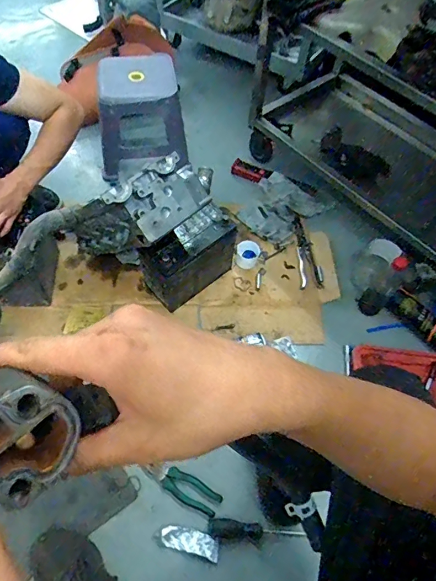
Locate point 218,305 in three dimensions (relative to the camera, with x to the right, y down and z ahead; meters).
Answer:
(0.002, 0.041, 1.141)

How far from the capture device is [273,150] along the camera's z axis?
1.327 metres

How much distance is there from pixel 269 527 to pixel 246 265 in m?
0.659

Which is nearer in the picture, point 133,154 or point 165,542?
point 165,542

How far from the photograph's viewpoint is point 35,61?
186.3cm

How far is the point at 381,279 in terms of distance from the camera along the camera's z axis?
1214 millimetres

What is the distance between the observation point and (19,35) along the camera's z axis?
5.954ft

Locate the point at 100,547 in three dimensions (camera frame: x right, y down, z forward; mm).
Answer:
(-228, 499, 800)

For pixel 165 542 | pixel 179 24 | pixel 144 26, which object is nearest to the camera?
pixel 165 542

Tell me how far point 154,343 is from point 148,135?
1.169 metres

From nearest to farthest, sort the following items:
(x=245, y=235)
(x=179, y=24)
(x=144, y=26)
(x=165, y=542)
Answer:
(x=165, y=542) < (x=245, y=235) < (x=144, y=26) < (x=179, y=24)

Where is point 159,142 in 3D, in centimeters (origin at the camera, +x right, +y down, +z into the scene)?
(-17.8, -45.3, 125.9)

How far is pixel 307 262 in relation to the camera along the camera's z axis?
119.7cm

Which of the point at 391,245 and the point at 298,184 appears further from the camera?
the point at 298,184

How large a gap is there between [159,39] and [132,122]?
459 millimetres

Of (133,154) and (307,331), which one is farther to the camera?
(133,154)

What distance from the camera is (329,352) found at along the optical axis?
3.666 feet

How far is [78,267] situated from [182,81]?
39.90 inches

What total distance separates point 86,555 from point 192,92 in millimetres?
1609

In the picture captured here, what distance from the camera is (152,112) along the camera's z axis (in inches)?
47.56

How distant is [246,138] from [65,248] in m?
0.735

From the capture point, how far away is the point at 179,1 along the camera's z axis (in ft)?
5.285

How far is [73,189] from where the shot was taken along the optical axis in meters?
1.433
